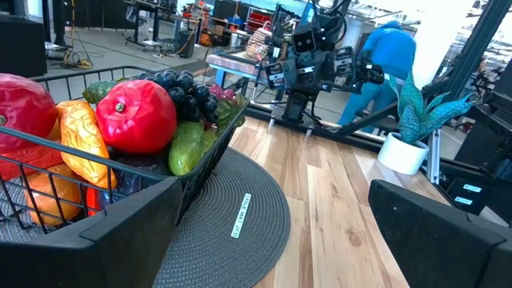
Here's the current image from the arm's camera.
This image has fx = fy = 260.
> The basket at (48, 204): still ahead of the fingertips after they advance 2.7 inches in the direction they face? Reply YES or NO.
YES
> Q: in the tool frame, how should the end effector translate to align with the basket at (48, 204) in inches? Number only. Use signs: + is right and down.
[-8.0, 3.0]
